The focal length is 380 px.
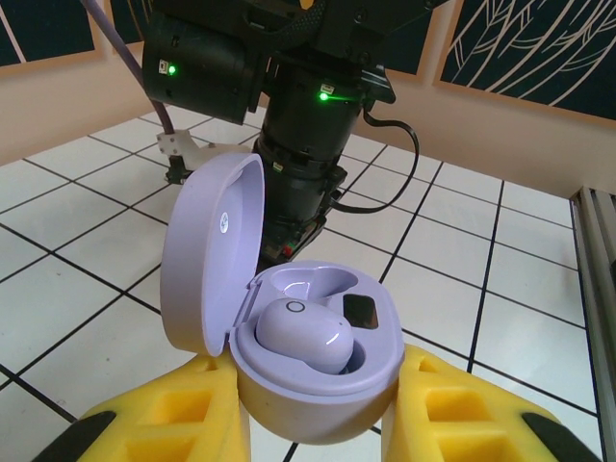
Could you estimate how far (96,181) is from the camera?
19.17 inches

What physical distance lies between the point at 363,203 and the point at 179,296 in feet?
1.512

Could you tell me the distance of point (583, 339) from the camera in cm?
36.1

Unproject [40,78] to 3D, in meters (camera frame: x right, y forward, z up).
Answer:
(-0.360, 0.511, 0.210)

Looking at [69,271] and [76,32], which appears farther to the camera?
[76,32]

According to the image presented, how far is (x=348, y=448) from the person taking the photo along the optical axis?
26.1 cm

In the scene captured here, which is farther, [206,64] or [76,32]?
[76,32]

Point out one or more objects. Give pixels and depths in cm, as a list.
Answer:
- wireless bluetooth earbuds (300, 334): 7.7 cm
- pale purple charging case (317, 371): 7.4 cm

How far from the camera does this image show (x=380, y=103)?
711mm

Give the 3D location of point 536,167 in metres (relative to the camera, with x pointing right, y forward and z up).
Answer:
(0.395, 0.647, 0.112)

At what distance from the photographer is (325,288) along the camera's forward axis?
0.384ft

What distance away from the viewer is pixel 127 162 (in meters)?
0.533

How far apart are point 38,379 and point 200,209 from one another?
29.5 cm

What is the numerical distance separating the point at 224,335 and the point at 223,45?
17.2 cm

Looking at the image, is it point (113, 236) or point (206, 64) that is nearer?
point (206, 64)

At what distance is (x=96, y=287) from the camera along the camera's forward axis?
350mm

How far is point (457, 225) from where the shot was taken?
49.5 centimetres
